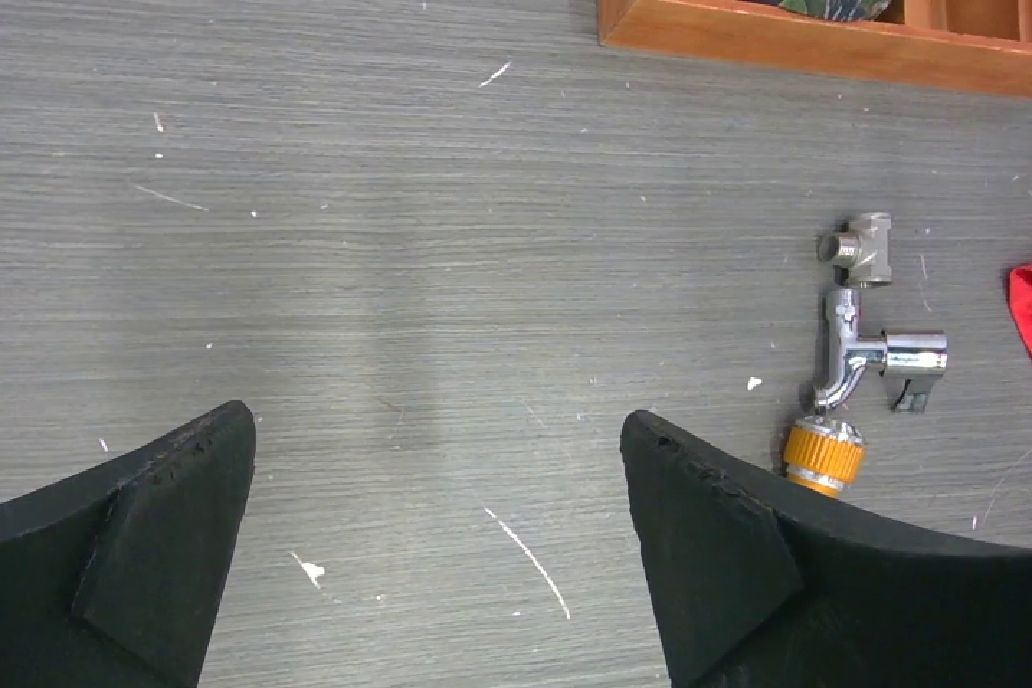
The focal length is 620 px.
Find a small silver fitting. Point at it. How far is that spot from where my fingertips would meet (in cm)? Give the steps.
Where the fingertips would meet: pixel (434, 424), depth ≈ 14.9 cm
Small silver fitting: pixel (854, 248), depth ≈ 37.7 cm
Forward = object depth - fingertip depth = 37.7 - 14.9 = 22.8 cm
Right of the fingertips ≈ 25.3 cm
Down from the fingertips ≈ -8.0 cm
Straight-line distance = √(forward² + right² + down²) = √(22.8² + 25.3² + (-8.0)²) = 35.0 cm
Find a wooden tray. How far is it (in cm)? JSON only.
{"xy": [946, 43], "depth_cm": 36.9}
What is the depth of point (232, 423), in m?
0.13
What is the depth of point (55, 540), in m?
0.07
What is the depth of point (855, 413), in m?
0.39
